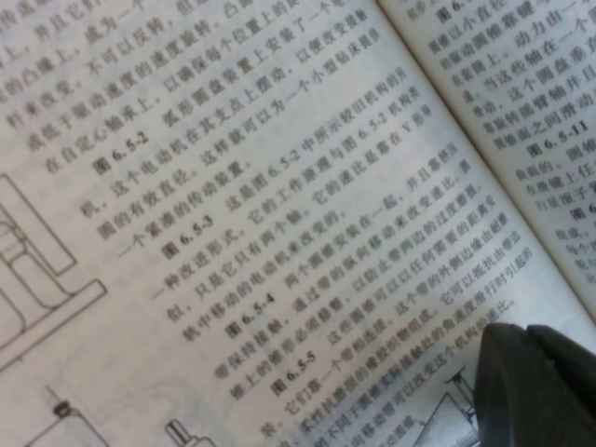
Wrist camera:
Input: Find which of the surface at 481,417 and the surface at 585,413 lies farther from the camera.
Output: the surface at 481,417
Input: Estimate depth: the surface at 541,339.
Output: 105 mm
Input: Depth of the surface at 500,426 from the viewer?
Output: 96 mm
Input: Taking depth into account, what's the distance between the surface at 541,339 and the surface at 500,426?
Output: 19 mm
